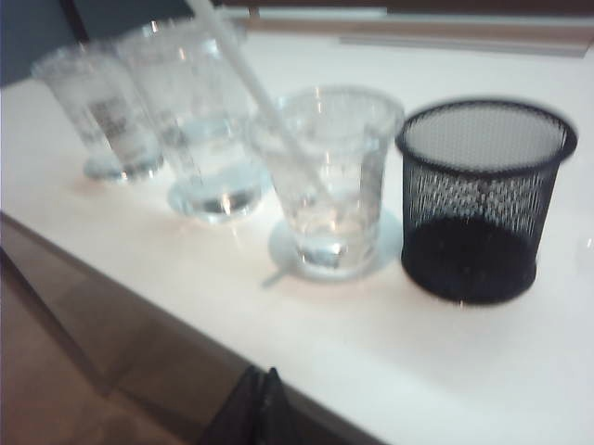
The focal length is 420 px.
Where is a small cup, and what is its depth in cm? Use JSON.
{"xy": [343, 127], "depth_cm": 24.9}
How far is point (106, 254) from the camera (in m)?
0.349
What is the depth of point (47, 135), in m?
0.580
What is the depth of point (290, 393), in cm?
23.5
